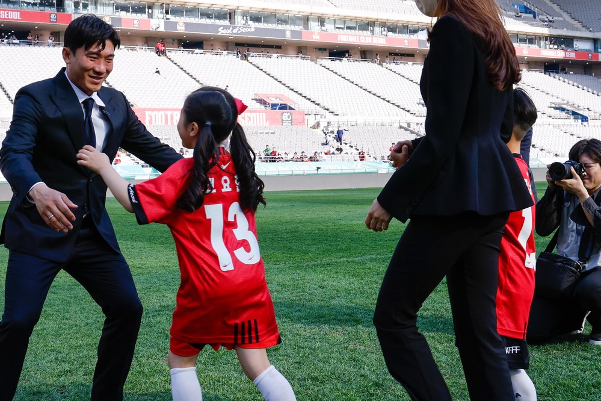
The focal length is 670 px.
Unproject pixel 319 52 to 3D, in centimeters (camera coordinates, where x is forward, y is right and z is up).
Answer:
(5434, 149, 1208)

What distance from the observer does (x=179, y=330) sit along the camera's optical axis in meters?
2.86

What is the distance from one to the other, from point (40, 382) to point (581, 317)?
12.1 ft

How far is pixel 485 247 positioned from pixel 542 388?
5.67 feet

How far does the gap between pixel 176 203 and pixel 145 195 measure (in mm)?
139

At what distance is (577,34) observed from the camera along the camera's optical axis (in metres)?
60.0

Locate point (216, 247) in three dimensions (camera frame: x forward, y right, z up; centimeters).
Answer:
(286, -36, -20)

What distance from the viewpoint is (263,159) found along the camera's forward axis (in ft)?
105

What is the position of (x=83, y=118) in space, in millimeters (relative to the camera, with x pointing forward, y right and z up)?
(3285, -1089, 410)

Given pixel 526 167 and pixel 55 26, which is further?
pixel 55 26

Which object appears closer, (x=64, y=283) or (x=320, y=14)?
(x=64, y=283)

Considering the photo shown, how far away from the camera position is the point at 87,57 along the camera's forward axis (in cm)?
325

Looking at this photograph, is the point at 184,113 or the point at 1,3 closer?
the point at 184,113

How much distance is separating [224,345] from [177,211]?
0.61m

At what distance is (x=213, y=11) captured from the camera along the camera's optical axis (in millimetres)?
47264

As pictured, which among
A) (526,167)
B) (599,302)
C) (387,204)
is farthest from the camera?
(599,302)

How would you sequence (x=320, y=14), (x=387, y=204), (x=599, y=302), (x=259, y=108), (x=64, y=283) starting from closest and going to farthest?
(x=387, y=204), (x=599, y=302), (x=64, y=283), (x=259, y=108), (x=320, y=14)

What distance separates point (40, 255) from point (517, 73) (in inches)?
88.8

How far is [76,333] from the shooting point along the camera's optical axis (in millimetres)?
5229

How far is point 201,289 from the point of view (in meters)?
2.80

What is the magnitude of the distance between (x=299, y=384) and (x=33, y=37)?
4536cm

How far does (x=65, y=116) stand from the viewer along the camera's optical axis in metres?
3.21

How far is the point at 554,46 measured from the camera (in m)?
59.7
